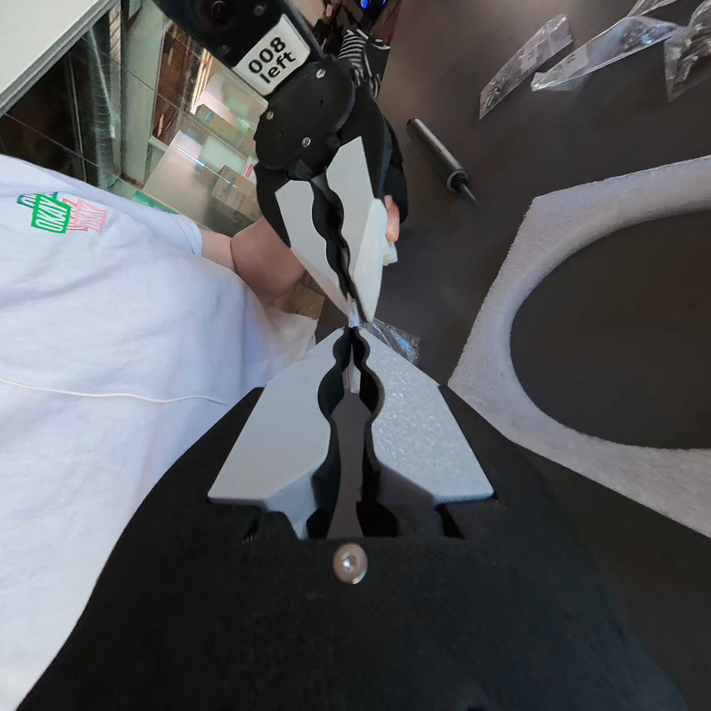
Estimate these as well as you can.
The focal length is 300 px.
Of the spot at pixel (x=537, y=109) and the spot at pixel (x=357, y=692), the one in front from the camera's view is the spot at pixel (x=357, y=692).
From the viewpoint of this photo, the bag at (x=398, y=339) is 7.1 inches away.
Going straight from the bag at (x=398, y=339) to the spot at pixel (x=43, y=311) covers 9.3 inches.
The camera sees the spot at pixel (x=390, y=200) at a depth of 7.7 inches.
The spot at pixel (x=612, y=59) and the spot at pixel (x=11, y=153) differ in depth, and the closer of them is the spot at pixel (x=612, y=59).
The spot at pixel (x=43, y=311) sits 7.8 inches from the camera.
